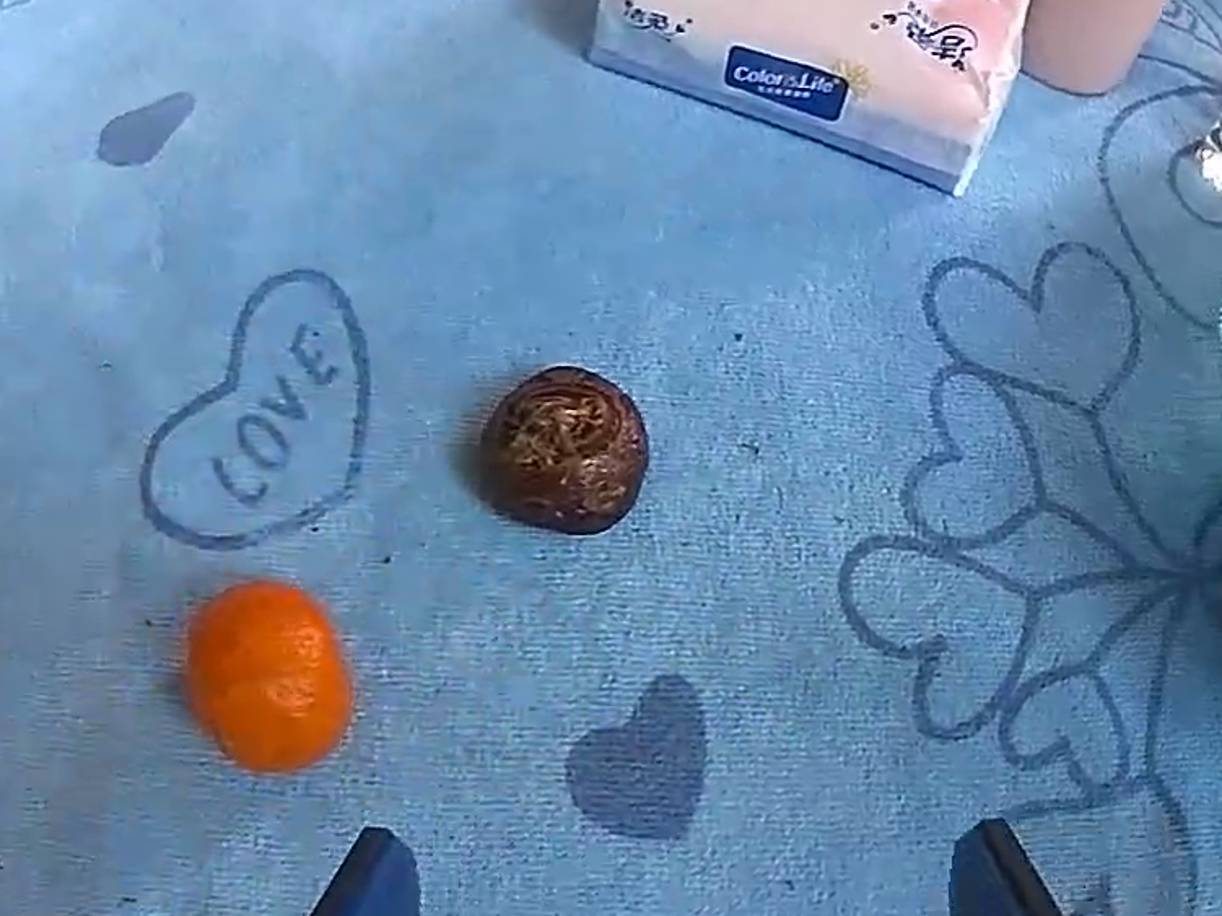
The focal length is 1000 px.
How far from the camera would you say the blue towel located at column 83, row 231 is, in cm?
24.5 centimeters

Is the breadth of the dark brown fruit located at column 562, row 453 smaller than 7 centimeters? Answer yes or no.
Yes

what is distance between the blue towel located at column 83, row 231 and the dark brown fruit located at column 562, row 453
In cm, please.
17.0 centimeters

